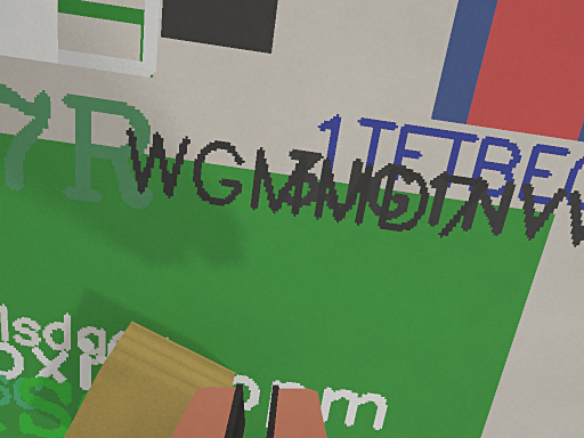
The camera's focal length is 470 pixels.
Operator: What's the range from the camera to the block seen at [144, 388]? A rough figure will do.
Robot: Somewhere near 10cm.
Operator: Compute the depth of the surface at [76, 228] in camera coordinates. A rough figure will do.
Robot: Roughly 11cm from the viewpoint.
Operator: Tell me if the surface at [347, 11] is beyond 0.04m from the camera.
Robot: yes
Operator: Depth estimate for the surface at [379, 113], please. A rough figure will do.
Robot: Somewhere near 10cm.
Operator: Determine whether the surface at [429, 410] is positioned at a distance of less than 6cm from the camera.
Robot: no
